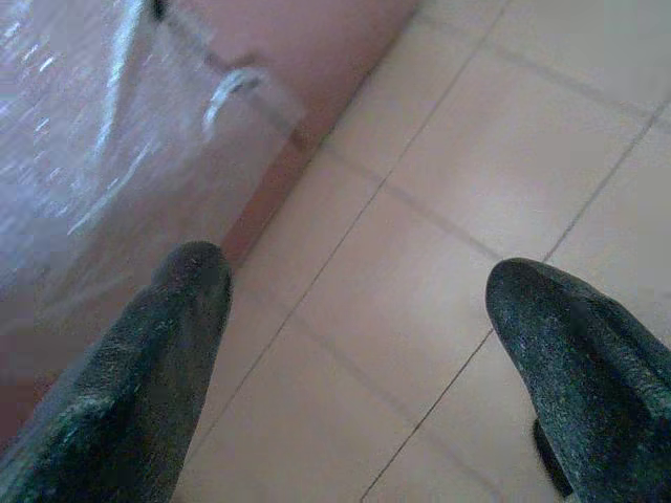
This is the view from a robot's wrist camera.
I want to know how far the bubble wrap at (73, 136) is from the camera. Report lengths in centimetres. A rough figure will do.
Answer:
Around 38 cm.
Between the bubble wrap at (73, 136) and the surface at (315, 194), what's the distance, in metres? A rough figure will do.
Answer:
Around 0.48 m.
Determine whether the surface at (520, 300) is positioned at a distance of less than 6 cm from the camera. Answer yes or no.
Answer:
No.
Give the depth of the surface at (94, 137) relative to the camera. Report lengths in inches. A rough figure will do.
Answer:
Around 16 in.
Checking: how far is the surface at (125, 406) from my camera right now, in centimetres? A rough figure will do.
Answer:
Around 6 cm.
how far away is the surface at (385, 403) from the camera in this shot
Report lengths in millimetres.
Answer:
Around 698 mm.
